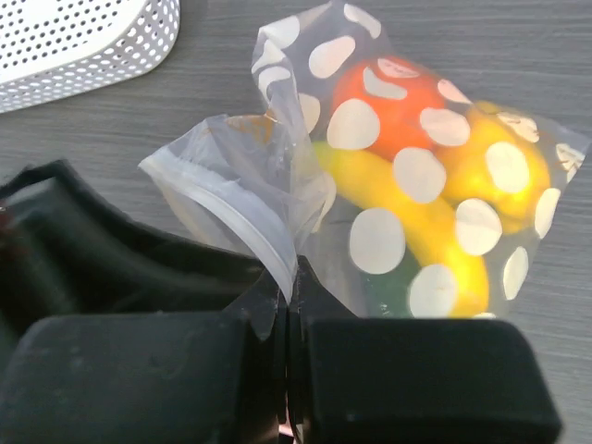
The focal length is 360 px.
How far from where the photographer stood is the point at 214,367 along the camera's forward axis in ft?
0.108

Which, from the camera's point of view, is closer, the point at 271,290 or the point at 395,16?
the point at 271,290

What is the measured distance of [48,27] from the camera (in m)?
0.364

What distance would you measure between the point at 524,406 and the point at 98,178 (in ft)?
1.282

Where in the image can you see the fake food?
[407, 230]

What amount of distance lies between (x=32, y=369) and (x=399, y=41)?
0.336 meters

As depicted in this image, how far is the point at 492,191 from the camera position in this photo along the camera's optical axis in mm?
218

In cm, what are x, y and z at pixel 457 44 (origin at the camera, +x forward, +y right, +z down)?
(29.4, 13.1, -14.5)

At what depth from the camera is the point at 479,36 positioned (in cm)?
29.1

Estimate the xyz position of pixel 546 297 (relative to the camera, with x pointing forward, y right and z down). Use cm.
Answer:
(27.5, 19.1, 5.8)

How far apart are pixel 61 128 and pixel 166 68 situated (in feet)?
0.416

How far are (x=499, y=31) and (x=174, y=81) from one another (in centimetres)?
28.5

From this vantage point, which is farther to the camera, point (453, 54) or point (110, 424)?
point (453, 54)

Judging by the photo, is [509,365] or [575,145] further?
[575,145]

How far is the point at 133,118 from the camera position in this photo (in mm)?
347

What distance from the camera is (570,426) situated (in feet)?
0.880

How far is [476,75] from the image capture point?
291 millimetres

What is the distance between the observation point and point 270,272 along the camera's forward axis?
117 millimetres
